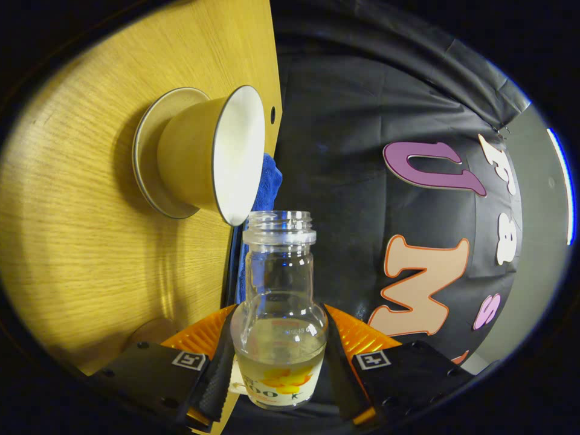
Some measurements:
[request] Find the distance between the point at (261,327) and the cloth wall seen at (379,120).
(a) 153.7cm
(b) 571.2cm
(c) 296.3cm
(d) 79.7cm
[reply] d
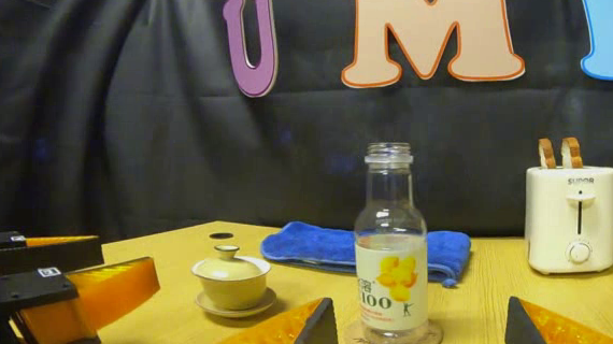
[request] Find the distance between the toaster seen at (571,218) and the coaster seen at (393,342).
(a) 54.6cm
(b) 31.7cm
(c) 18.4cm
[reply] b
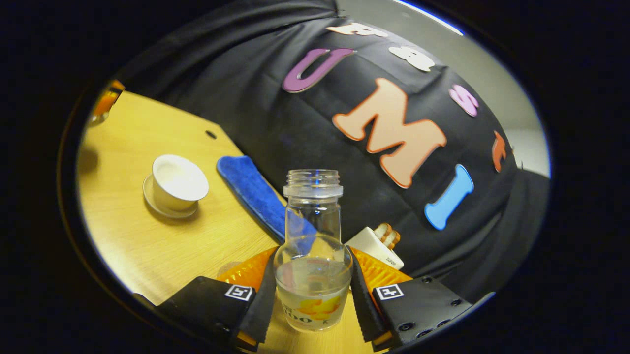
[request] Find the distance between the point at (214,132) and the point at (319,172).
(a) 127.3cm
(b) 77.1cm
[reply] b
